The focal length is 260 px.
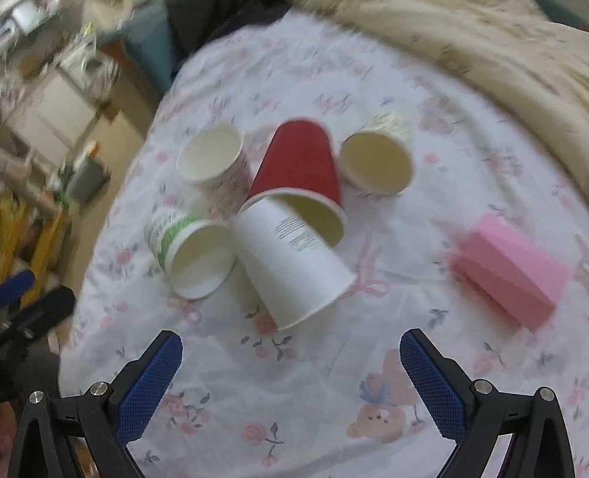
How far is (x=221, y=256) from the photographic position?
0.799ft

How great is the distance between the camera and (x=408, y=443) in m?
0.141

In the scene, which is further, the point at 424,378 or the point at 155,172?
the point at 155,172

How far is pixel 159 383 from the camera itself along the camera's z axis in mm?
82

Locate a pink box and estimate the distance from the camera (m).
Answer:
[512, 268], 0.148 m

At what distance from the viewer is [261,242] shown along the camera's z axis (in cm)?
17.0

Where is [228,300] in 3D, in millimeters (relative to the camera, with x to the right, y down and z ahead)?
(-62, 57, 237)

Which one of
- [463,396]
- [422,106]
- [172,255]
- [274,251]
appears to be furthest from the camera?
[422,106]

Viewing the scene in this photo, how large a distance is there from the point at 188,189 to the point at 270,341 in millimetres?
208

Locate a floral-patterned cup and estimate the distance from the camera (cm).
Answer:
(216,156), 23.0 cm

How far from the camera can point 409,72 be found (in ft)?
1.123

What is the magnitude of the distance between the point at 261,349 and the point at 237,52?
56.4 cm

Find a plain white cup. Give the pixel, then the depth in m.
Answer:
(294,263), 0.165 m

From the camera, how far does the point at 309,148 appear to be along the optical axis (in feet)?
0.711

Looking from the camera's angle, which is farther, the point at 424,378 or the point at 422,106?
the point at 422,106

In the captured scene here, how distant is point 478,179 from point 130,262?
415 mm

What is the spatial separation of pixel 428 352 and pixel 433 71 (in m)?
0.444

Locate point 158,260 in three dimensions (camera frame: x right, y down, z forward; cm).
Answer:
(-12.2, 1.8, 21.4)

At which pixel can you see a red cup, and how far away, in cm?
(298, 169), 19.4 cm

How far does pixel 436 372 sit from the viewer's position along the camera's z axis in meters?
0.074

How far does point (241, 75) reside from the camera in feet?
1.356

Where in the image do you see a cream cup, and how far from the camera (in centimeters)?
(377, 163), 22.5 centimeters

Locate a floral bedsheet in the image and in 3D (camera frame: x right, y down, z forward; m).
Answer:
[302,401], at (0.007, 0.129, 0.182)
